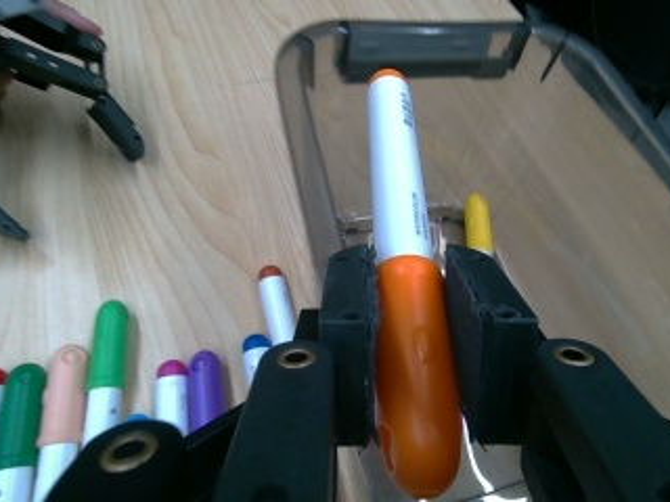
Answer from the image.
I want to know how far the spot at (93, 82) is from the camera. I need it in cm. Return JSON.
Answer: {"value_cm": 28.2}
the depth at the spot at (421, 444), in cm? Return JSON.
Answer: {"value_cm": 8.0}
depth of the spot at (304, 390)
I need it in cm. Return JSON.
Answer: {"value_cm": 6.2}
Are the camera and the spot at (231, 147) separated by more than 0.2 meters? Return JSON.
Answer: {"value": true}
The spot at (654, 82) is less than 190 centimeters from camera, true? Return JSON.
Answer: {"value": true}
